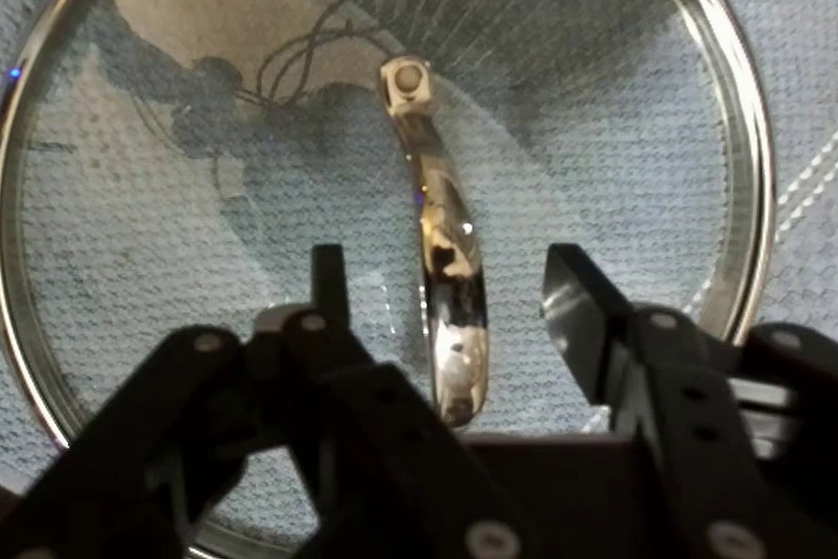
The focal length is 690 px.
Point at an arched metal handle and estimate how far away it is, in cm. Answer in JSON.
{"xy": [460, 298], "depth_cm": 16.7}
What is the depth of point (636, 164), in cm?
23.2
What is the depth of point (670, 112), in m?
0.228
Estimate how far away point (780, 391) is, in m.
0.114
